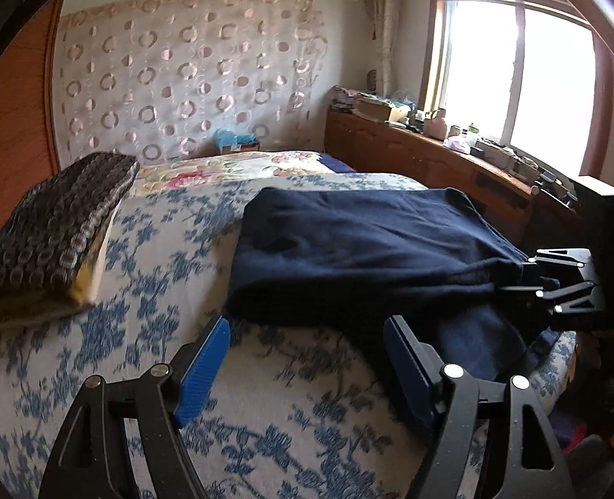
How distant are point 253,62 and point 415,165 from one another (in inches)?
55.61

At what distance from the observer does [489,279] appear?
6.68 inches

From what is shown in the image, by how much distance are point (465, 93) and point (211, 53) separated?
6.192 ft

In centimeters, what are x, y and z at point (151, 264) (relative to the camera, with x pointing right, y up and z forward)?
(-14.3, -1.3, 20.4)

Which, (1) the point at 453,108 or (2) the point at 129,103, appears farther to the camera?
(1) the point at 453,108

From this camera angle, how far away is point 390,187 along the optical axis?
42.6 centimetres

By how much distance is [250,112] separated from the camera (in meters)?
1.780

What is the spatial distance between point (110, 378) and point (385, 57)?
2.419m

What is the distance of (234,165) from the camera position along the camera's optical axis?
1180 millimetres

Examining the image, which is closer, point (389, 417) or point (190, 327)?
point (389, 417)

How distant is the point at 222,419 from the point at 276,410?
0.031m

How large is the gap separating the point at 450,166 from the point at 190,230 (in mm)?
1421

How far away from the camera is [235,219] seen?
279 millimetres

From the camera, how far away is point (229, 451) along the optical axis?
0.095 metres

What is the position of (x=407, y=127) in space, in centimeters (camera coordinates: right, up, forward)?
(71.8, 87.5, 158.2)

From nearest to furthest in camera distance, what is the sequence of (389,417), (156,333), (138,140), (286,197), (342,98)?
(389,417)
(156,333)
(286,197)
(138,140)
(342,98)

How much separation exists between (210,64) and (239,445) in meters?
2.075

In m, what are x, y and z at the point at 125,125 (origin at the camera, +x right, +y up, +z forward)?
(-1.324, 0.920, 1.358)

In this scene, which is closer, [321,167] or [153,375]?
[153,375]

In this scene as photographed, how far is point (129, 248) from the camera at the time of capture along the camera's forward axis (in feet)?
0.716

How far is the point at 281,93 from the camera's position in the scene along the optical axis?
1777mm

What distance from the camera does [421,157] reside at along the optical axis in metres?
1.376

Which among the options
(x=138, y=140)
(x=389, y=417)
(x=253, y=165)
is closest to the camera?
(x=389, y=417)
